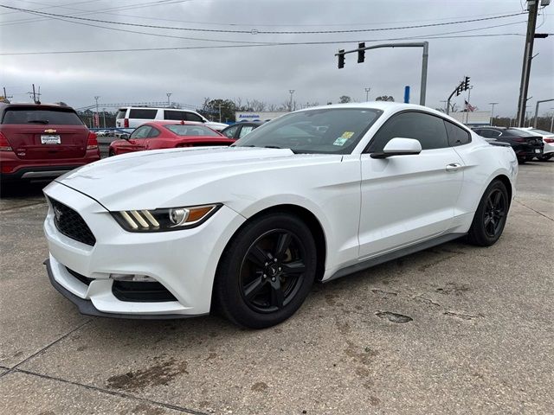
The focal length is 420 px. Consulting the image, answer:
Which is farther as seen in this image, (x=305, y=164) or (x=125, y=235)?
(x=305, y=164)

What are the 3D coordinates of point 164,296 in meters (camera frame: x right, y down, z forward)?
(-0.60, 0.48, 2.24)

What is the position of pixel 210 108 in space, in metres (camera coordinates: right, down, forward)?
(-11.56, -17.30, 72.69)

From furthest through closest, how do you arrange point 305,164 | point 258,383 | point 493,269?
1. point 493,269
2. point 305,164
3. point 258,383

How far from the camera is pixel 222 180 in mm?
2311

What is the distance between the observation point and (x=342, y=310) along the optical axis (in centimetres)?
289

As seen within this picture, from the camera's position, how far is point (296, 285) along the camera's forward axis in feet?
8.93

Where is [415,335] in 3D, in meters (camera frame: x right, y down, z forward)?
(0.85, 0.78, 2.55)

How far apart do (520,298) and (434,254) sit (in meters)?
1.11

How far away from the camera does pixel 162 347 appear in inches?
95.1

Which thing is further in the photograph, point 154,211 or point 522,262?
point 522,262

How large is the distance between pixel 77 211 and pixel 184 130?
6.66m

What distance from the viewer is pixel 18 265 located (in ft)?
12.3

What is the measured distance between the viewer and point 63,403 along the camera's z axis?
1.94m

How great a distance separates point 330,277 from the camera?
288 cm

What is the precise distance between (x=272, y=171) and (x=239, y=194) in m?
0.31

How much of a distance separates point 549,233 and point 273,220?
14.0ft

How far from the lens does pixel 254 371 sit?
2191mm

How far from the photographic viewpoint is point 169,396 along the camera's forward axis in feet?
6.53

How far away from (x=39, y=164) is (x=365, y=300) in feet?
18.7

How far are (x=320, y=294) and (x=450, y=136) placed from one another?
81.3 inches

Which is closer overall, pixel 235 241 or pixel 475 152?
pixel 235 241

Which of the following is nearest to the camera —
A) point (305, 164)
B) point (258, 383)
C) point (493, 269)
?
point (258, 383)
